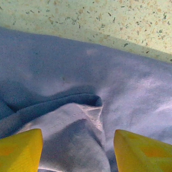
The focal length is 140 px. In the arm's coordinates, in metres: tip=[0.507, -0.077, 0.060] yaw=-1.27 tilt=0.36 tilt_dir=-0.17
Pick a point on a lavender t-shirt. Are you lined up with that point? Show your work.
Lavender t-shirt: at (79, 118)
Spot straight below the gripper: (73, 123)
Gap right in the picture ≈ 0.005 m
Gap up in the picture ≈ 0.004 m
Picture right, in the arm's axes = (cos(yaw), sin(yaw)) = (cos(-1.27), sin(-1.27)) = (0.296, -0.955)
Picture up, in the arm's axes = (-sin(yaw), cos(yaw)) = (0.955, 0.296)
Move = gap right × picture right + gap up × picture up = 0.005 × (0.296, -0.955) + 0.004 × (0.955, 0.296) = (0.005, -0.004) m
Target = tip + move = (0.507, -0.077) + (0.005, -0.004) = (0.512, -0.081) m
Length of the move = √(0.005² + (-0.004)²) = 0.006 m
Lined up (within 0.02 m)? 0.006 < 0.02, so yes
